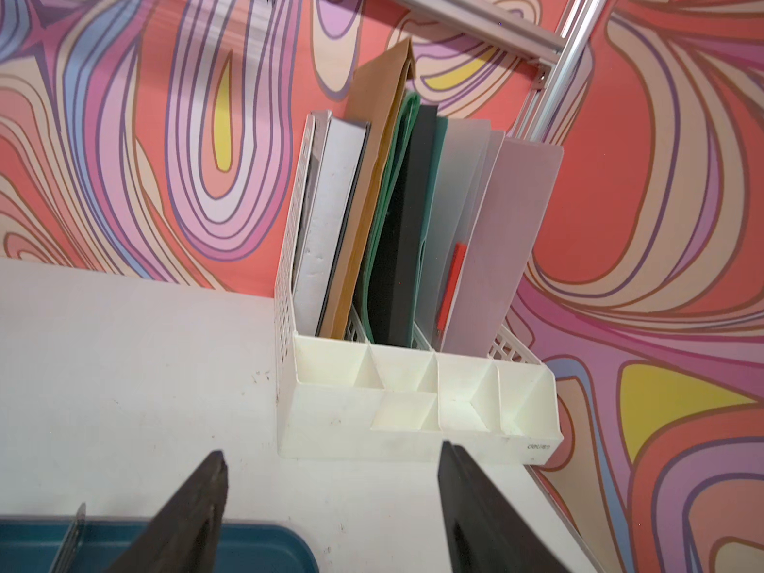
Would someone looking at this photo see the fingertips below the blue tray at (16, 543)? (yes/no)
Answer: no
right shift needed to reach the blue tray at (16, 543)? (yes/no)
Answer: no
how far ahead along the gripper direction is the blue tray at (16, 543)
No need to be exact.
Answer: 5 cm
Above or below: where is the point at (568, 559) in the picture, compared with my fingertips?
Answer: below
